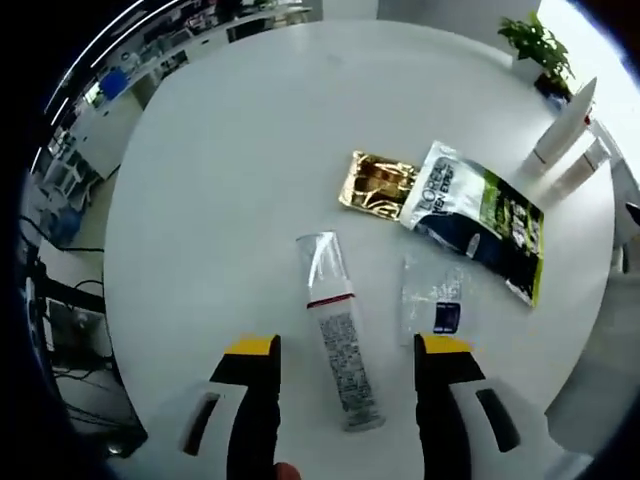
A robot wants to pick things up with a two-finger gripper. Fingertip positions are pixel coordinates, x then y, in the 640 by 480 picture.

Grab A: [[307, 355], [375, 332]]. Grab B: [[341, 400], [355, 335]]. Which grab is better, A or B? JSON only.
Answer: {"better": "A", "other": "finger_hits_object"}

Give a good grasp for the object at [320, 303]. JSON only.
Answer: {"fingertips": [[309, 358], [375, 338]]}

